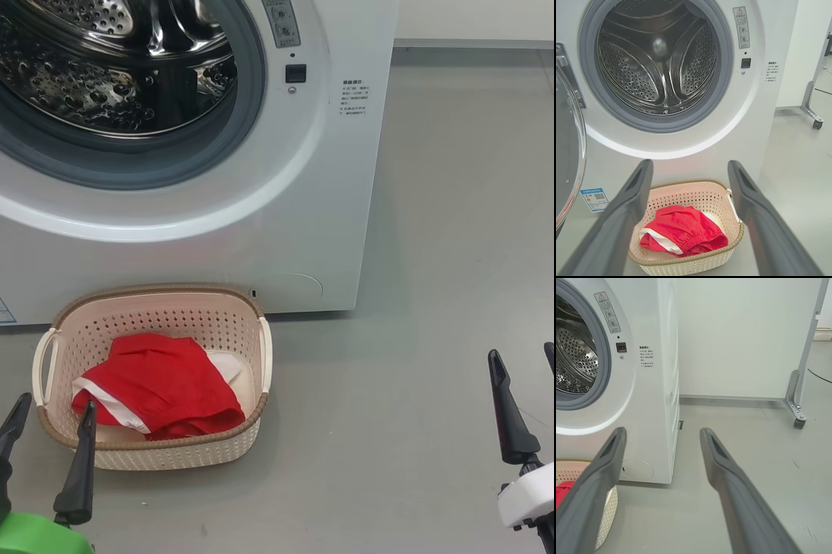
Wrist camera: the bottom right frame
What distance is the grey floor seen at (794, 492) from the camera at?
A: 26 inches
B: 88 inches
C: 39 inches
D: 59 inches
A
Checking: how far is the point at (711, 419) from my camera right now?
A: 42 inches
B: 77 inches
A
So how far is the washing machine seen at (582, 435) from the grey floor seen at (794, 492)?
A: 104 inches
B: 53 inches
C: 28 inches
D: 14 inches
C
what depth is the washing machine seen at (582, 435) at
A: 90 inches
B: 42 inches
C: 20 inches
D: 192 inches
C
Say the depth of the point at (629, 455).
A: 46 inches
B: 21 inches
B
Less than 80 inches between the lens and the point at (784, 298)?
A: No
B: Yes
B
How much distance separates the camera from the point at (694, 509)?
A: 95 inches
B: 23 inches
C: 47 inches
B
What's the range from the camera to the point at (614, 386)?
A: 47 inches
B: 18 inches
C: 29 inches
B
